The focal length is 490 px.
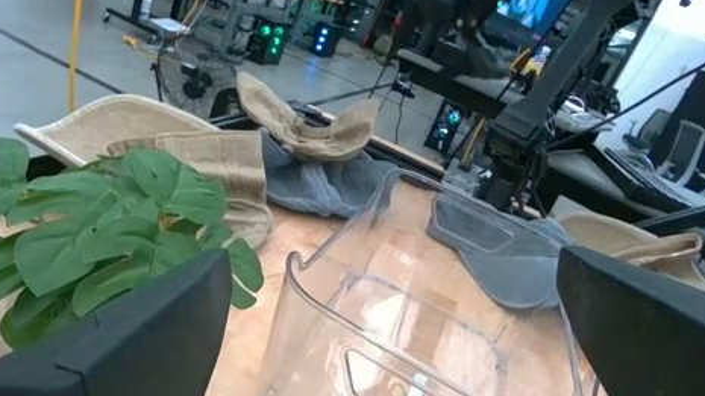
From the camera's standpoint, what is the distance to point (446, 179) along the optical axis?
0.800 meters

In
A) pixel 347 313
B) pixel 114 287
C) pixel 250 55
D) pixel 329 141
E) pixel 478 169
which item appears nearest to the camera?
pixel 114 287

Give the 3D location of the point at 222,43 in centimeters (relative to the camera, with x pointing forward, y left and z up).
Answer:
(525.4, 142.2, 168.8)

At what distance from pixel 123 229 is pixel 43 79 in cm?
331.5

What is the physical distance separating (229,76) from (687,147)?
4.097 meters

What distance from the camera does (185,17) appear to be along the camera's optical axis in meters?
4.950

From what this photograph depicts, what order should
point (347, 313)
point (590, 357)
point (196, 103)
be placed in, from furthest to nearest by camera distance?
point (196, 103) → point (347, 313) → point (590, 357)

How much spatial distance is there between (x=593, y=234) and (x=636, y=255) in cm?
5.8

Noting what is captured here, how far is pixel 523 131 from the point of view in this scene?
0.716 metres

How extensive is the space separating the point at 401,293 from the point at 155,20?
4.963 metres

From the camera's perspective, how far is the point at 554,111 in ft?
2.361

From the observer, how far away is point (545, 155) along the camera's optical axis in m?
0.725

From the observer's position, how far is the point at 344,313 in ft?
1.357

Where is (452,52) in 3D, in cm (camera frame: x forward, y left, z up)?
(119.0, -24.5, 35.6)

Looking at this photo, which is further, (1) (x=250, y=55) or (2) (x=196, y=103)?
(1) (x=250, y=55)

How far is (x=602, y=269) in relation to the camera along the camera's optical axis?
0.092m

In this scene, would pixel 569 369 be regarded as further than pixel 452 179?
No

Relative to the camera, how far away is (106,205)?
189 millimetres

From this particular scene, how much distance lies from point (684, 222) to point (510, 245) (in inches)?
11.99

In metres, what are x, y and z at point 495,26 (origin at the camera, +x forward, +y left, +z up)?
(1.344, -0.395, 0.475)

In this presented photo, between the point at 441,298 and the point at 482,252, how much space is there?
0.111m

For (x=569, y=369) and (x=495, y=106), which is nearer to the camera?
(x=569, y=369)

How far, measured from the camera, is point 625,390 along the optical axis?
8.7 cm
